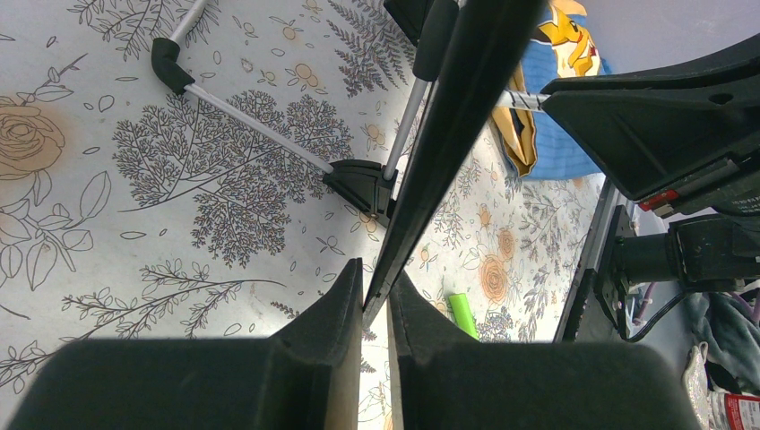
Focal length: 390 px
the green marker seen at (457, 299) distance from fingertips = 15 centimeters
